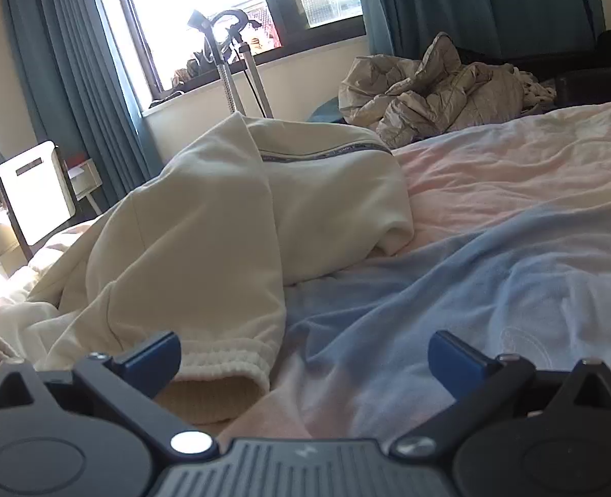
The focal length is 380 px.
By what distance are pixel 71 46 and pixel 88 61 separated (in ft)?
0.52

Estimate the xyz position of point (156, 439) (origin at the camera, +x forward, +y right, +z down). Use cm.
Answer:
(5.7, -2.6, 3.3)

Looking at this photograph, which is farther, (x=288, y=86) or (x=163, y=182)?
(x=288, y=86)

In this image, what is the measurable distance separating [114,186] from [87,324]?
1.85m

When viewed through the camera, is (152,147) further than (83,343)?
Yes

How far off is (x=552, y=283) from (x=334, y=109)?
1.32 meters

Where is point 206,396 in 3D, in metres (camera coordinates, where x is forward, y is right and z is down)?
(0.236, -0.066, 0.099)

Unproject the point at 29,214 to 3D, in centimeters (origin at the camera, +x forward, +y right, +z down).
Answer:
(119.3, -106.8, -12.9)

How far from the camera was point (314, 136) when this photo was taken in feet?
1.52

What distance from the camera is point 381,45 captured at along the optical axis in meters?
1.39

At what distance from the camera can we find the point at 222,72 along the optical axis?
1.30 metres

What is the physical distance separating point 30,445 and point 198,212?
29.0 centimetres

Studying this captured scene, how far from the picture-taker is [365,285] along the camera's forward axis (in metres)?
0.33

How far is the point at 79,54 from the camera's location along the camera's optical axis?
1.52 m

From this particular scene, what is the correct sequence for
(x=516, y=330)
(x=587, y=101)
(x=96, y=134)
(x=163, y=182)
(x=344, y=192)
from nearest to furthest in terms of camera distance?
(x=516, y=330), (x=163, y=182), (x=344, y=192), (x=587, y=101), (x=96, y=134)

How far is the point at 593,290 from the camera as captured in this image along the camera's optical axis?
223 millimetres

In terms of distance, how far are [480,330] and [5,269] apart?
5.073 ft

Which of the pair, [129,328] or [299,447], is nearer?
[299,447]

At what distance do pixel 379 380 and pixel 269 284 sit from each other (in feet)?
0.42

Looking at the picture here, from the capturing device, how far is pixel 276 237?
1.138 feet

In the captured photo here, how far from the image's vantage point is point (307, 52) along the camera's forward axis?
156.6 centimetres

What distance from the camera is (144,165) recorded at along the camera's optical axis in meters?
1.77

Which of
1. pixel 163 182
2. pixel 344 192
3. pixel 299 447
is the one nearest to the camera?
pixel 299 447
